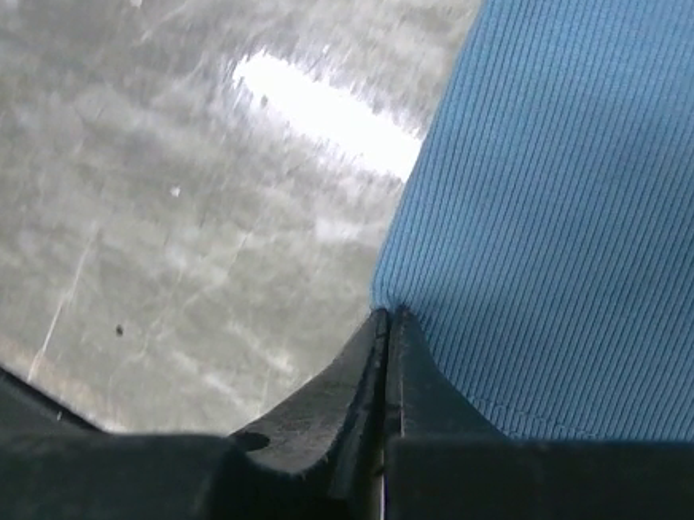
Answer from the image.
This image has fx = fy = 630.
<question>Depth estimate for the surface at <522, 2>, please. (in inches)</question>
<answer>4.8 in</answer>
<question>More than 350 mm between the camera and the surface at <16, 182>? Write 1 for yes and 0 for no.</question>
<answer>0</answer>
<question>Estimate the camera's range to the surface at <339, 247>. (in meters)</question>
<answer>0.152 m</answer>
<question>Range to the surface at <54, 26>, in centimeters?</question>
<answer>15.7 cm</answer>
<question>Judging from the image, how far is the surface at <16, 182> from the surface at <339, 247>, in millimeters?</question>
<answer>91 mm</answer>
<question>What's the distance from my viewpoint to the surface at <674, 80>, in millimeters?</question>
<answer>117 mm</answer>
